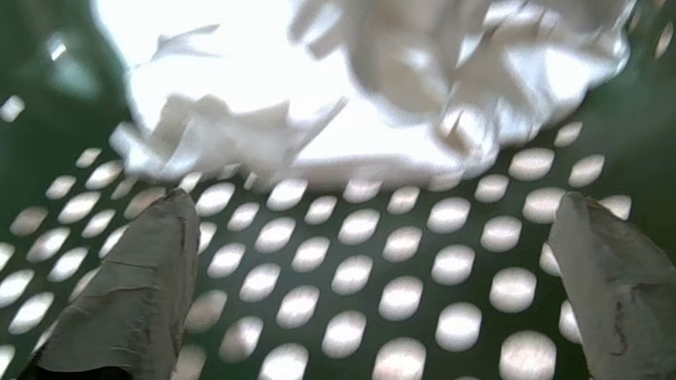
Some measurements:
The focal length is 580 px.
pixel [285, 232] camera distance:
259 mm
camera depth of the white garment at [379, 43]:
265 mm
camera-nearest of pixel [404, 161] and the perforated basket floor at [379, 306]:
the perforated basket floor at [379, 306]
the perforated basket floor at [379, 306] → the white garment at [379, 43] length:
119 mm
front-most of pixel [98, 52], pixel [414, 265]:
pixel [414, 265]
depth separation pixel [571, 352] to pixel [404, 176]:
93 mm
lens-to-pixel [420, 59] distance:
267 mm
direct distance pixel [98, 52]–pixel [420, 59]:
170 mm
